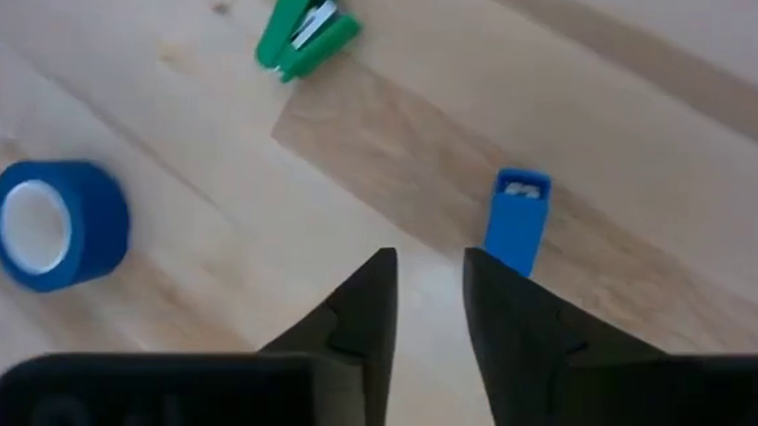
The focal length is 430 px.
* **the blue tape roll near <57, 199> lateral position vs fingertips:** 0.161 metres left
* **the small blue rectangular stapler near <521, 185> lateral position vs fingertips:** 0.032 metres right
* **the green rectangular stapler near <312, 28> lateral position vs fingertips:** 0.041 metres left
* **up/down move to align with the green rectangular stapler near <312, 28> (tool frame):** 0.057 metres up
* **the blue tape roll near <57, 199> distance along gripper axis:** 0.082 metres
